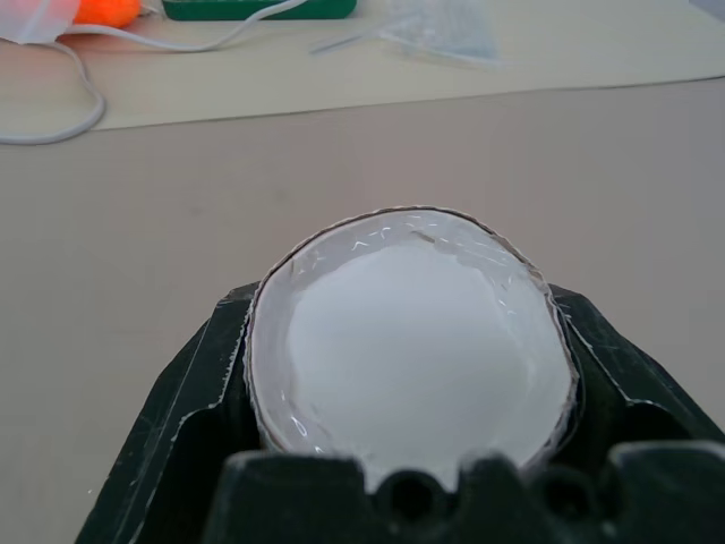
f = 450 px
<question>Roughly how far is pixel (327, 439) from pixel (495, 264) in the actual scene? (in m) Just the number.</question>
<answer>0.040</answer>
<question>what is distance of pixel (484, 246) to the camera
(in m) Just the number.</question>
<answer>0.078</answer>
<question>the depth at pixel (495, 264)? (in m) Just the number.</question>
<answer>0.076</answer>
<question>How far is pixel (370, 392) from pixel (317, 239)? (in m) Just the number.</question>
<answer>0.029</answer>
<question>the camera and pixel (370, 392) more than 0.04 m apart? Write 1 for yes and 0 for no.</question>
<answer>1</answer>
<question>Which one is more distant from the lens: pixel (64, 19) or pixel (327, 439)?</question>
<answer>pixel (64, 19)</answer>
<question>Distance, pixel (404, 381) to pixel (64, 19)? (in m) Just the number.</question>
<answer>0.343</answer>
